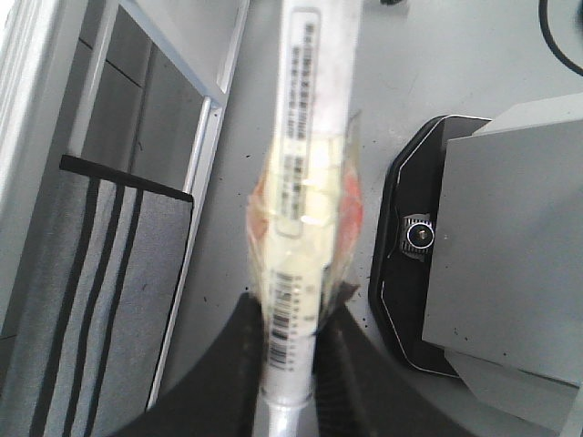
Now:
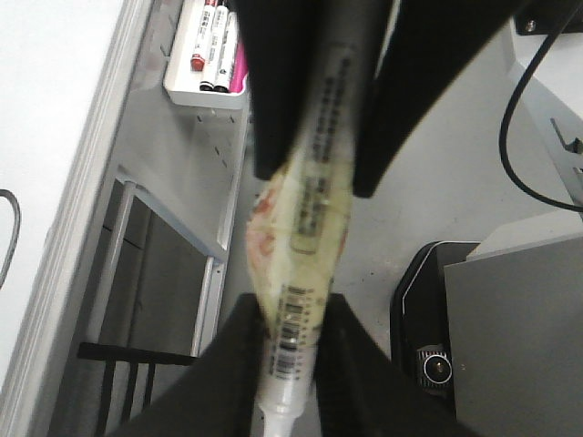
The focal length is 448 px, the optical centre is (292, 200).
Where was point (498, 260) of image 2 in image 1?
[505, 137]
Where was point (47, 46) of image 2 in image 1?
out of view
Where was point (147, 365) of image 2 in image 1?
[134, 189]
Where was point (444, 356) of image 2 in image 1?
[429, 225]
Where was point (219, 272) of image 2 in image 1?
[217, 116]
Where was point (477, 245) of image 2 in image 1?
[487, 122]
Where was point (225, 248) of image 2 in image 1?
[224, 91]
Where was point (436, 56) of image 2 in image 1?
moved
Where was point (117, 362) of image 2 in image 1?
[102, 181]
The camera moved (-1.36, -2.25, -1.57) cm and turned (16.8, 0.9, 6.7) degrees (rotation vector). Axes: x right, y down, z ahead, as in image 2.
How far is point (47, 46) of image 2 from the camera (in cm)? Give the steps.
In image 1: out of view, so can't triangulate
Depth ~ 26.7 cm
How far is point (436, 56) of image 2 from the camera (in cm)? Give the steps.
In image 1: it moved, so can't triangulate
Depth ~ 7.6 cm
